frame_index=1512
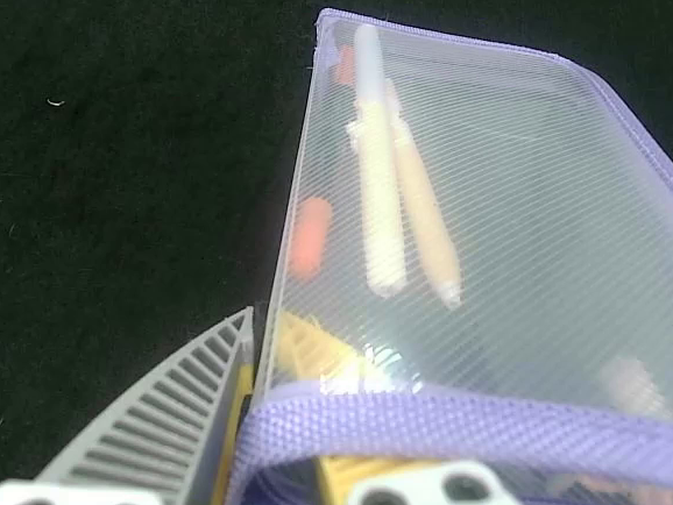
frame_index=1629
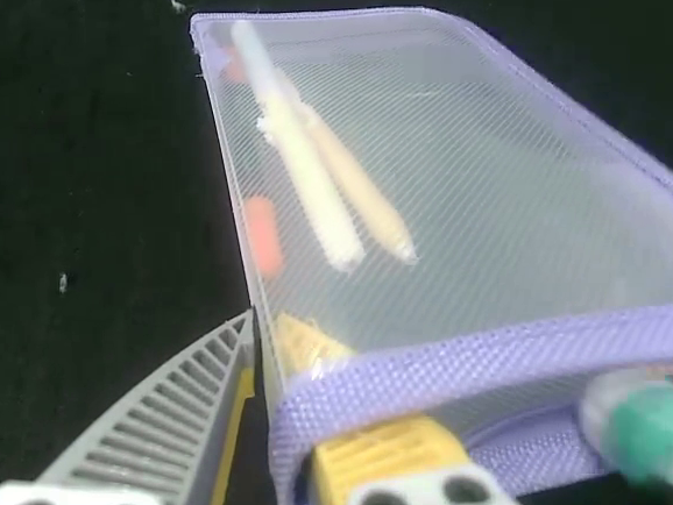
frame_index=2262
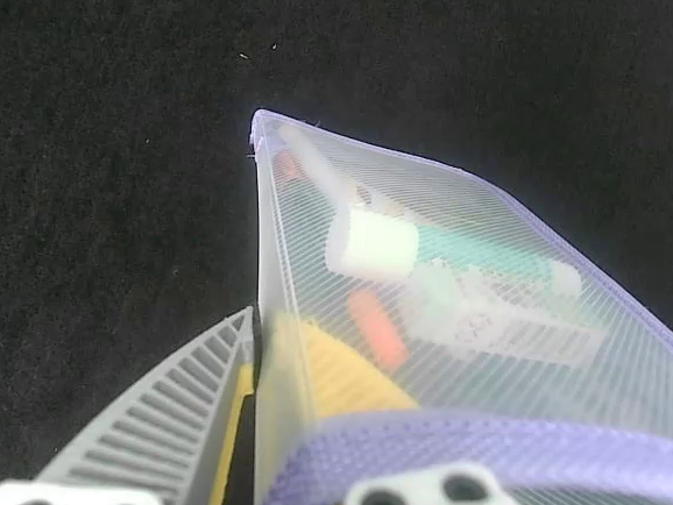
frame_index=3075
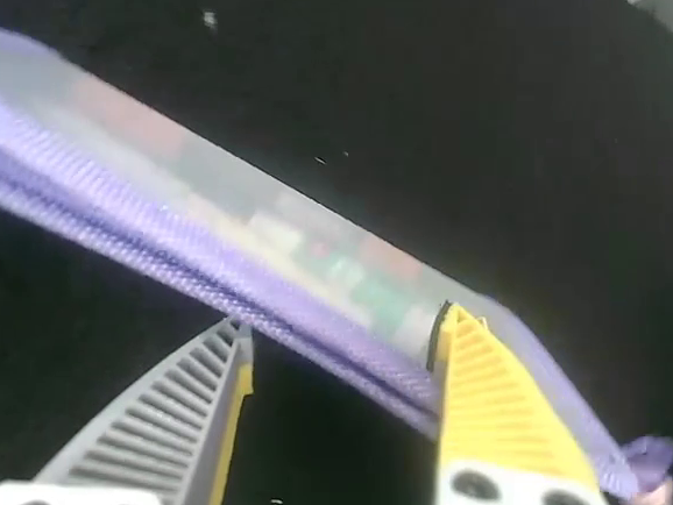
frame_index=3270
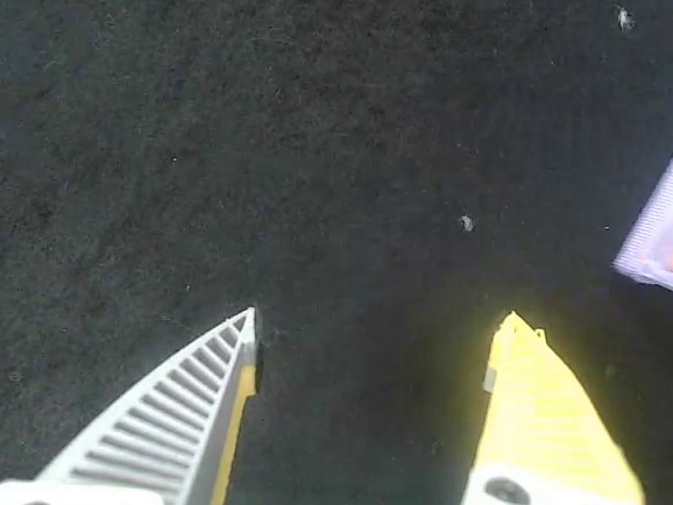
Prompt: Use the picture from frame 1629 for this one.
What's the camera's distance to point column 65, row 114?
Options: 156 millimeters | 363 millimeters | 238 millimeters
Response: 238 millimeters

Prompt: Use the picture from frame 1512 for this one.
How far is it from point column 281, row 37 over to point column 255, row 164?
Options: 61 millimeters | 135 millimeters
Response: 61 millimeters

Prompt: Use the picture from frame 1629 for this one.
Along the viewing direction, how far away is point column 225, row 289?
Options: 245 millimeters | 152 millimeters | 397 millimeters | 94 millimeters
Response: 245 millimeters

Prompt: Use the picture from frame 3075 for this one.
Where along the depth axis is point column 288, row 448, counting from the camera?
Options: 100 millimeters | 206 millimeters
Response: 206 millimeters

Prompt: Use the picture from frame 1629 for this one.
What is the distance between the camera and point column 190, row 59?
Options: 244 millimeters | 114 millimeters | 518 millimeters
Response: 244 millimeters

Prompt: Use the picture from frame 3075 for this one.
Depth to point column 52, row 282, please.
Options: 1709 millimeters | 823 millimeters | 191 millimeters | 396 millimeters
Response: 191 millimeters

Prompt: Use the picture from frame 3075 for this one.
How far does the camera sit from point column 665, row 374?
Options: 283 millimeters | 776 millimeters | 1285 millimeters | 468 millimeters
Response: 283 millimeters

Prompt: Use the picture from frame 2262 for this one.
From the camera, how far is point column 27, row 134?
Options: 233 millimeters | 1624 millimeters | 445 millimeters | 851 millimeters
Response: 233 millimeters

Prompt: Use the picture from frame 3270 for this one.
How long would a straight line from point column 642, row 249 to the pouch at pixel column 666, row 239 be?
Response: 11 millimeters

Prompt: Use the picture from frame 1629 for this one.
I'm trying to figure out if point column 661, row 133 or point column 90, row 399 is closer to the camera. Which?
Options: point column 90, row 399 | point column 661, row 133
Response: point column 90, row 399

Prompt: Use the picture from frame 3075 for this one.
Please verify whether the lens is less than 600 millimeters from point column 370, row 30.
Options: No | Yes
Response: Yes

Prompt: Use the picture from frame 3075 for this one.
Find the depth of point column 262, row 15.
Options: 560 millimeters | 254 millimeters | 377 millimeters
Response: 254 millimeters

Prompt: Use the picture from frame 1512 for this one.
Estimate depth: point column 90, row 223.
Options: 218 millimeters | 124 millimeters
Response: 218 millimeters

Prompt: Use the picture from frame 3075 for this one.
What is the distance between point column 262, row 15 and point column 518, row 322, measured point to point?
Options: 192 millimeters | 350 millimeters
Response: 192 millimeters

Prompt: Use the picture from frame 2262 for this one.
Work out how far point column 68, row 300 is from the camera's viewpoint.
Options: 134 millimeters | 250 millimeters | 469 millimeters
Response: 250 millimeters

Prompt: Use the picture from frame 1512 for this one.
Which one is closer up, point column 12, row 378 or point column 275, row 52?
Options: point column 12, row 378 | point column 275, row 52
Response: point column 12, row 378

